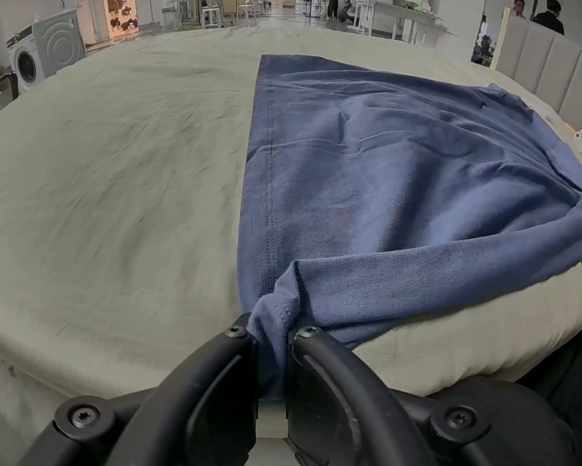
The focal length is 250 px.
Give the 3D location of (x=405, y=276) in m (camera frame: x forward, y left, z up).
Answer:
(0.110, -0.054, -0.021)

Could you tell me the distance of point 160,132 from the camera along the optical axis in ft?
0.665

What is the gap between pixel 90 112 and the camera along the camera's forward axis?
0.239 meters

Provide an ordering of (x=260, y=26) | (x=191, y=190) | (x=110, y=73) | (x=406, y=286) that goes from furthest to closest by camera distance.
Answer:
(x=260, y=26) → (x=110, y=73) → (x=191, y=190) → (x=406, y=286)

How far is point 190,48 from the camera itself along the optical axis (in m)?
0.447

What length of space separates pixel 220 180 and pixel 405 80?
1.099 feet

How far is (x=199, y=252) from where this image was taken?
0.425 ft

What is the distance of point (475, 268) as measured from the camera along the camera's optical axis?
0.110 m

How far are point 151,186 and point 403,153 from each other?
0.185m

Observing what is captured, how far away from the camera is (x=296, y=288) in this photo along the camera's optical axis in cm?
10.5

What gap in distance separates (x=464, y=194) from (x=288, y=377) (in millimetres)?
165

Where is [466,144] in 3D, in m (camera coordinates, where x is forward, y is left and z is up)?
(0.191, -0.167, 0.078)

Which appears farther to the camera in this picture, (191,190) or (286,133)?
(286,133)

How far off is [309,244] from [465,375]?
0.111 meters

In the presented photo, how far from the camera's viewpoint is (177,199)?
0.152 meters

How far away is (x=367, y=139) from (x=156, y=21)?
7274mm

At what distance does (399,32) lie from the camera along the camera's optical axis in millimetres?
3432

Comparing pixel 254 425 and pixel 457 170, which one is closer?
pixel 254 425

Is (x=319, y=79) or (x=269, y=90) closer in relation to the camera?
(x=269, y=90)

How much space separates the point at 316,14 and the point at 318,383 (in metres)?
7.304

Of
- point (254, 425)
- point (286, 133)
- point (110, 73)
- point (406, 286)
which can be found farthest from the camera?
point (110, 73)

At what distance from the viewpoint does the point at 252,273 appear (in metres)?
0.119

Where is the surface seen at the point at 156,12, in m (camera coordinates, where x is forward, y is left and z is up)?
(3.933, 3.262, 5.369)
